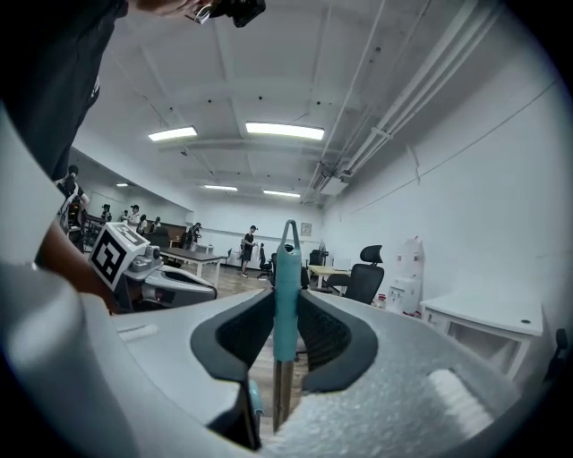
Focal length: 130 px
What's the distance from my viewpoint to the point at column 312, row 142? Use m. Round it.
2.8m
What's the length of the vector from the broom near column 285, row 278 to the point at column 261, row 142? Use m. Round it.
3.4m
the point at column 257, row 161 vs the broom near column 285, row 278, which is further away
the point at column 257, row 161
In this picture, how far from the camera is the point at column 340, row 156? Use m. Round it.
2.7m
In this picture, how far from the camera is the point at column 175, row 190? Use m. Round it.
4.0m
